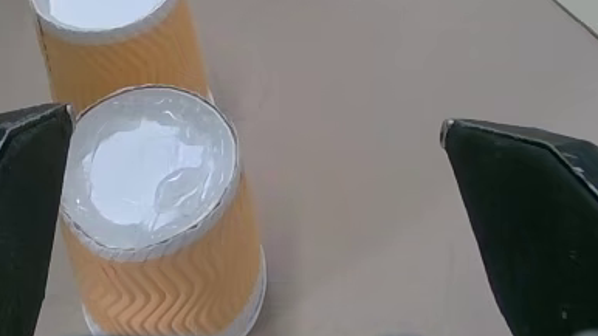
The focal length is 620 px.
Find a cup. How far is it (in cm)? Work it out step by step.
Location: (113, 14)
Endpoints: (38, 37), (187, 8)
Size in pixels = √((187 − 38)² + (37 − 8)²) = 152 px
Real size ≈ 5.2 cm
Distance from the camera = focal length × real size / size in pixels = 620 × 5.2 / 152 = 21.2 cm
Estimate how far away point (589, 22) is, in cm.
31.3
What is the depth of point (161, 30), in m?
0.206
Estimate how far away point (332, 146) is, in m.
0.270
